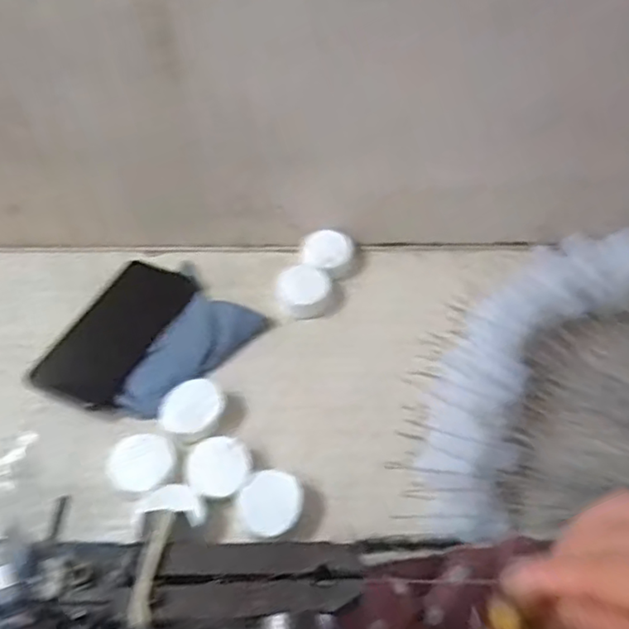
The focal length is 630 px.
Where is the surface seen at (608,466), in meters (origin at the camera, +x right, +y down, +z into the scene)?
(0.225, 0.116, 0.481)

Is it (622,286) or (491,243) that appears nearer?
(622,286)

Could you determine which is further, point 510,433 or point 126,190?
point 126,190

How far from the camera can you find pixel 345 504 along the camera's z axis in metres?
0.48

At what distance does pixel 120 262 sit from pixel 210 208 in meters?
0.11

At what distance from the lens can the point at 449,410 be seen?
47.5 centimetres

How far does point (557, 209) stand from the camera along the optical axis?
0.58 meters

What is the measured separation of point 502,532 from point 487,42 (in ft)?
1.26

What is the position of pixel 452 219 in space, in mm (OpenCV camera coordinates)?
(135, -93, 618)

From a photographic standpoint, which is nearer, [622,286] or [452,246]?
[622,286]

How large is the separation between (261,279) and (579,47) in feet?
1.09

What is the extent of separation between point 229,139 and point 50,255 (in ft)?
0.76

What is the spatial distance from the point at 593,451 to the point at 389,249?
271 millimetres

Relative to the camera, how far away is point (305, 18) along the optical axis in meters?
0.49

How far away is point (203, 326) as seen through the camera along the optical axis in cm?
56.8

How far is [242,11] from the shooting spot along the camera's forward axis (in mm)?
476

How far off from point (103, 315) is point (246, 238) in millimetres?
157

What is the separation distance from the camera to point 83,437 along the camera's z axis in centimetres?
51.7

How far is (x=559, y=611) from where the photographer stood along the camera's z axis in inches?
10.07

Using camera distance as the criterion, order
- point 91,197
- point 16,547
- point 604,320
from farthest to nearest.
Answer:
1. point 91,197
2. point 604,320
3. point 16,547

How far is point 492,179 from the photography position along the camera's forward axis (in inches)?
23.10

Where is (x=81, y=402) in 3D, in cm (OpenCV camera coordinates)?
(-19.7, 7.4, 53.2)

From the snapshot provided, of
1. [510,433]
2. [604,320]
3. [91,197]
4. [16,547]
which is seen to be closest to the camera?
[16,547]
